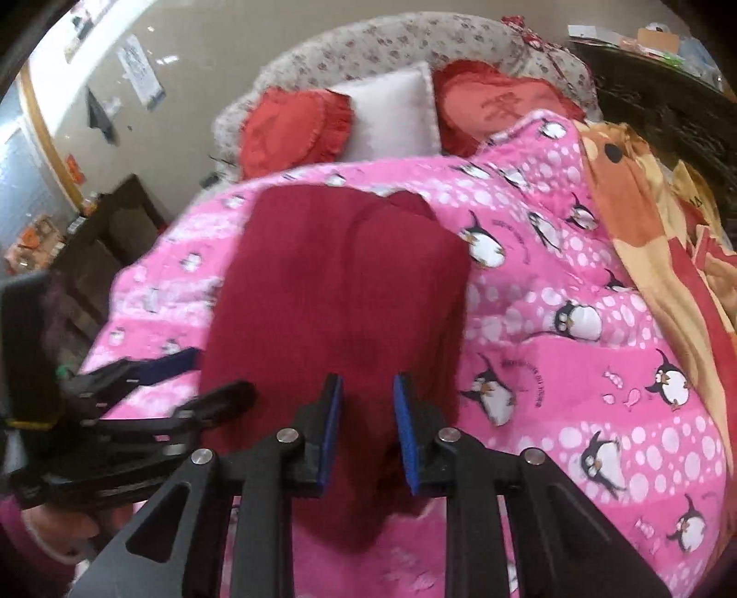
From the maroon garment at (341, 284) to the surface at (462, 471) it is 130 millimetres.
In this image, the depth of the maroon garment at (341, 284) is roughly 171 millimetres.
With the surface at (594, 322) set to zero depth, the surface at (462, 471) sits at -122 millimetres.
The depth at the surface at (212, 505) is 51 millimetres.
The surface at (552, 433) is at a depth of 149 millimetres.
